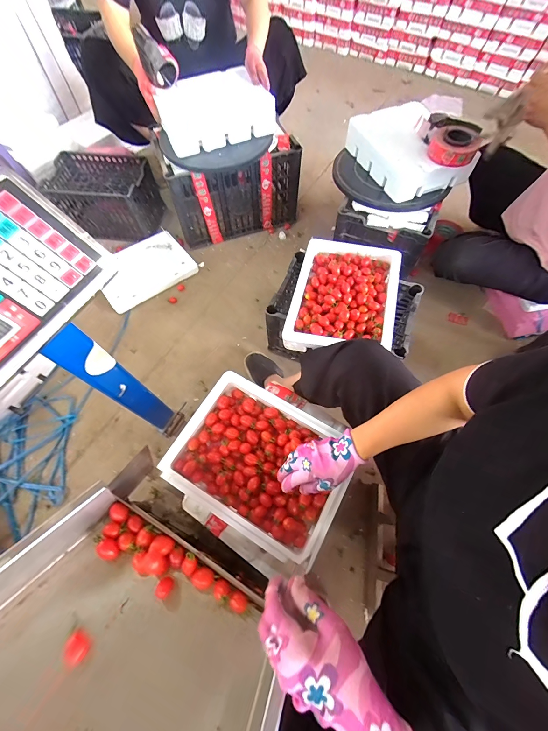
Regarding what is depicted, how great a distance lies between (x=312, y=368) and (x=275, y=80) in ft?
3.936

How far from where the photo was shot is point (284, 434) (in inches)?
24.40

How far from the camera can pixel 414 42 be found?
1455 millimetres

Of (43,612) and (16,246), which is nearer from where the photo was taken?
(16,246)

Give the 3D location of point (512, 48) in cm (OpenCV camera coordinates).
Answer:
(111.8, -148.8, 135.6)

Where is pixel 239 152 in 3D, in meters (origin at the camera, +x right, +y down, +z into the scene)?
(-0.115, -0.702, 0.954)

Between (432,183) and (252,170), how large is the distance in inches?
22.92

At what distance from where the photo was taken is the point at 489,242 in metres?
0.804

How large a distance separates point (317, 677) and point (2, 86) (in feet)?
7.185

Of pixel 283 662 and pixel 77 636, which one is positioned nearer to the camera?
pixel 283 662

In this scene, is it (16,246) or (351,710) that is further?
(16,246)

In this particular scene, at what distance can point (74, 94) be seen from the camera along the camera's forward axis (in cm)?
141.8

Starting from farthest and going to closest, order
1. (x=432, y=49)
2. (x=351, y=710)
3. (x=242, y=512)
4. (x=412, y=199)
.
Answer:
(x=432, y=49) → (x=412, y=199) → (x=242, y=512) → (x=351, y=710)

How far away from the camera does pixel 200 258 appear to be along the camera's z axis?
1.143m

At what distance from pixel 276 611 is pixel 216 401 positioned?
1.343 ft

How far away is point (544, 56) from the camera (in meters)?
1.415

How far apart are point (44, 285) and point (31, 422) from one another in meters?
0.783

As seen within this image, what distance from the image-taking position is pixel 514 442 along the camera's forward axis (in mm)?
255

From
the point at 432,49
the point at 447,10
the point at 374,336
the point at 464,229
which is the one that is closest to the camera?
the point at 374,336

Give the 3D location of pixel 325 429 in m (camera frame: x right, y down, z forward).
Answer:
(0.109, 0.137, 0.617)

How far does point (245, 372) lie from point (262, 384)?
101mm

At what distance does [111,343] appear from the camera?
1.029 m

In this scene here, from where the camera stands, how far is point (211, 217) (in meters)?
1.082
